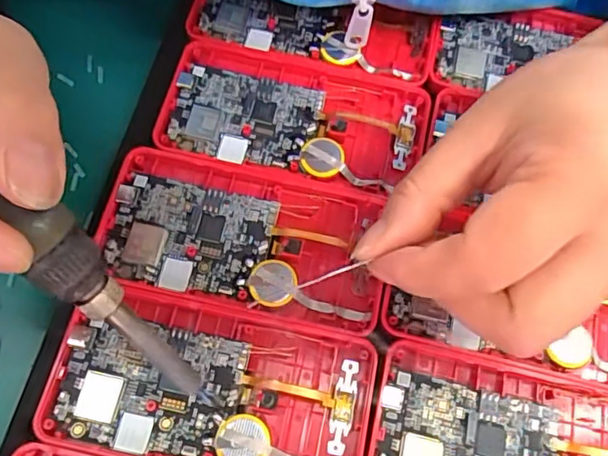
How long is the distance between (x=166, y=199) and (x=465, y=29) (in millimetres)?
174

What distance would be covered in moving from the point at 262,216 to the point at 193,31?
10.4 cm

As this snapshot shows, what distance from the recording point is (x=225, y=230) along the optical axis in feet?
0.785

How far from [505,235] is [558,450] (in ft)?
0.387

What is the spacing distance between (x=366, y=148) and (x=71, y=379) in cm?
15.9

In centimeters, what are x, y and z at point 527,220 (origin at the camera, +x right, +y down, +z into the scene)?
(5.8, -0.2, 14.4)

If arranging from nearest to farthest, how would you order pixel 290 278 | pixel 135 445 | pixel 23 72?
pixel 23 72, pixel 135 445, pixel 290 278

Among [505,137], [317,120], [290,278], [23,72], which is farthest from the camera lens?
[317,120]

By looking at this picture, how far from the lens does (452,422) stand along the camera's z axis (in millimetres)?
215

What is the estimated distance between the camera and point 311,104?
0.266m

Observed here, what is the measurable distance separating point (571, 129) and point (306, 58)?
0.504 feet

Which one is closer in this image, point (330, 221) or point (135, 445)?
point (135, 445)

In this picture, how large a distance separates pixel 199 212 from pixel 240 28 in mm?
102

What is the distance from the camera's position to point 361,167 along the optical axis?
0.845 ft

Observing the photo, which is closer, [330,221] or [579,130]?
[579,130]

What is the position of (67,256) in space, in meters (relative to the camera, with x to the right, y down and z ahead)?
(-0.064, 0.008, 0.151)

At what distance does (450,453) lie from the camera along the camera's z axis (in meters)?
0.211

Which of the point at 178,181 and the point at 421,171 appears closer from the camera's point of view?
the point at 421,171

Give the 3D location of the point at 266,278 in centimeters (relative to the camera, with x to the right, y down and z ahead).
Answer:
(-1.5, 2.1, 23.1)

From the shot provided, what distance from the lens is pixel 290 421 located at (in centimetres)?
21.6

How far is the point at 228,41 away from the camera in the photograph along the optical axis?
277mm

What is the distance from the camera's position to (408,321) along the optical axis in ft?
0.753

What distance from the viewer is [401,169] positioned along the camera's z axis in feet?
0.848
